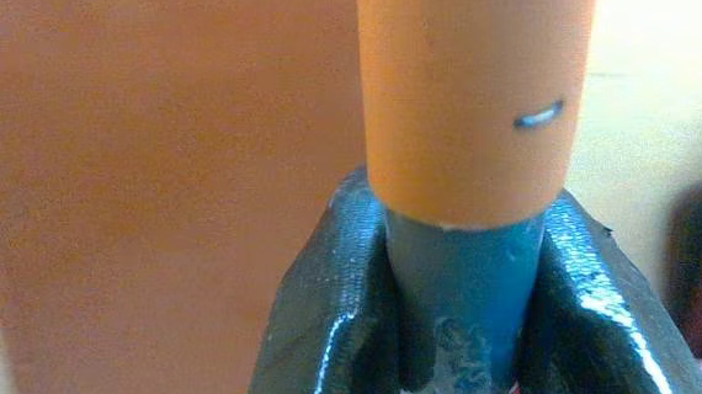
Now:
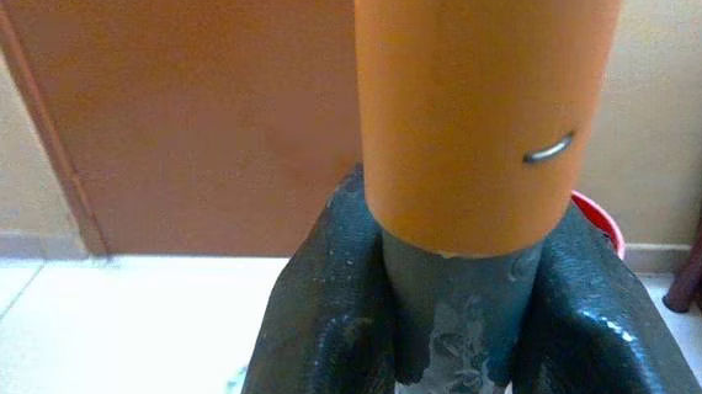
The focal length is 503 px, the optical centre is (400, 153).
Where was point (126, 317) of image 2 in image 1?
out of view
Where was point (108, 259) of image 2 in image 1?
out of view
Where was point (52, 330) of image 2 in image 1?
out of view
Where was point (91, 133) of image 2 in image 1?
[56, 323]
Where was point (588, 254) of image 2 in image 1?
on the gripper
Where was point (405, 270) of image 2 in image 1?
on the gripper
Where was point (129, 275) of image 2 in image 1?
out of view
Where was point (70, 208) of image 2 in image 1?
out of view
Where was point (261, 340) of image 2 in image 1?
on the gripper
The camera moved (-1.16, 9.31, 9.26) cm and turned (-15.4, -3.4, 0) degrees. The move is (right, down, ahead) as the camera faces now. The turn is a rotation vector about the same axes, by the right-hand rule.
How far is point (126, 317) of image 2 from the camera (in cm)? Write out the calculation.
Match in image 1: out of view, so can't triangulate
Depth by eye ≈ 98.2 cm
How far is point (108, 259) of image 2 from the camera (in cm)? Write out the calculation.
Match in image 1: out of view, so can't triangulate
Depth by eye ≈ 110.6 cm
